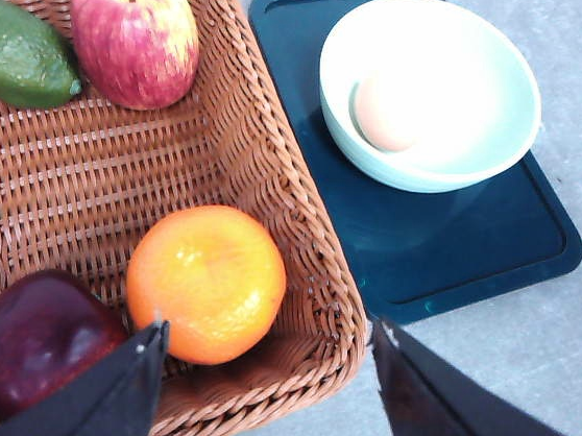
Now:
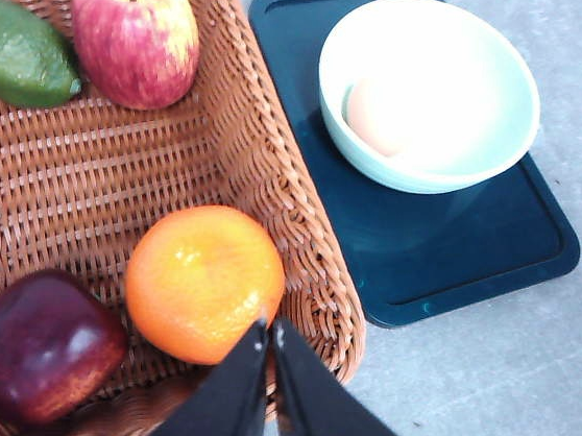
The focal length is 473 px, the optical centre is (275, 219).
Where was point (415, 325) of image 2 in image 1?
[417, 324]
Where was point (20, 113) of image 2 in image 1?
[20, 113]
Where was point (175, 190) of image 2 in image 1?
[176, 190]
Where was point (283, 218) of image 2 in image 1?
[284, 217]
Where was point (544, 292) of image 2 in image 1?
[547, 291]
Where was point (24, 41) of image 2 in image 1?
[24, 42]
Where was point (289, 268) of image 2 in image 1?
[290, 268]
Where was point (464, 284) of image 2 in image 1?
[466, 283]
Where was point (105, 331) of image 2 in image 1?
[106, 331]
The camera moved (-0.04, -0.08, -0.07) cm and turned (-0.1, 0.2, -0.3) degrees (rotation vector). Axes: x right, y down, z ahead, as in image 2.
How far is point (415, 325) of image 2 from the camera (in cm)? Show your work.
Same point in image 1: (417, 324)
Lens distortion: small
Without the rotation = (417, 324) rotated by (0.1, -0.2, 0.3) degrees = (415, 324)
Parallax in y = 324 - 325 = -1 px, too small to triangulate
Depth ≈ 29.5 cm
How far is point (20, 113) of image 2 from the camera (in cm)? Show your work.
Same point in image 1: (20, 113)
Lens distortion: small
Without the rotation = (20, 113) rotated by (0.1, -0.2, 0.3) degrees = (18, 111)
Parallax in x = 18 - 20 = -2 px, too small to triangulate
Depth ≈ 30.0 cm
